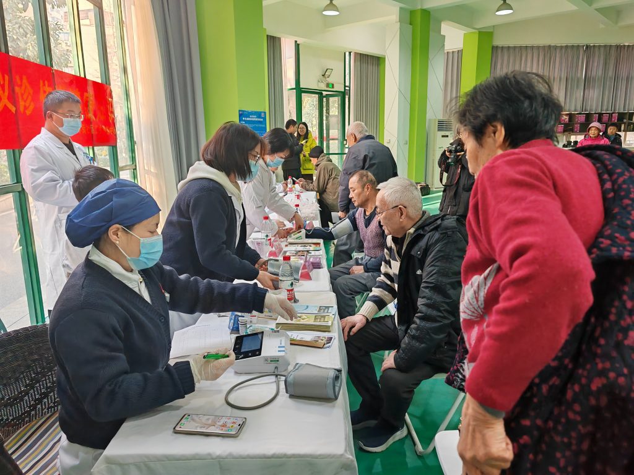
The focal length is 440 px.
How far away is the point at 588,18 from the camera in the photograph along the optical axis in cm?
1005

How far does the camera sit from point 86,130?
11.4 ft

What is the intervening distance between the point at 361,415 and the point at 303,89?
836cm

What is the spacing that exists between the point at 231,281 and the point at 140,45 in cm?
317

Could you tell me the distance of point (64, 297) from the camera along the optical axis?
1.14 m

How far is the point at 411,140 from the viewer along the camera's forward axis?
9086 millimetres

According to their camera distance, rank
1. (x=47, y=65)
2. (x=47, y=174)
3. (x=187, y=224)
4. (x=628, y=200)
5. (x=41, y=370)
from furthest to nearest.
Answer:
(x=47, y=65), (x=47, y=174), (x=187, y=224), (x=41, y=370), (x=628, y=200)

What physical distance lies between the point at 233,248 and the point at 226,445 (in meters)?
1.26

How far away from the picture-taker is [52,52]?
3.22m

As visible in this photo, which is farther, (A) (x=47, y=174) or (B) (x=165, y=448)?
(A) (x=47, y=174)

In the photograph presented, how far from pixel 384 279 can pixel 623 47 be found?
11.3 meters

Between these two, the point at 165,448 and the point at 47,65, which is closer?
the point at 165,448

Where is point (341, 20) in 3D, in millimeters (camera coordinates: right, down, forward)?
(492, -4364, 8766)

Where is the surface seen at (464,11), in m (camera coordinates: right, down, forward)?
(3.19, -4.92, 9.47)

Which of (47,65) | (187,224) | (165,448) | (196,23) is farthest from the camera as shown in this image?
(196,23)

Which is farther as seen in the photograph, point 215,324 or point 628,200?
point 215,324

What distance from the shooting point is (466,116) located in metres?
1.00

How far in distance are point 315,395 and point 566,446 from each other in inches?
25.2

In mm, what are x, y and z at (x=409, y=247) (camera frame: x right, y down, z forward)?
(425, 44, 2000)

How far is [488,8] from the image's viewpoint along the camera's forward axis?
9.41 meters

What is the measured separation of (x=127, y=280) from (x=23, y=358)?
0.53 m

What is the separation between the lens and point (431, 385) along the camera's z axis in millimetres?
2543

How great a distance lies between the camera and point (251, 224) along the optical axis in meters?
3.33
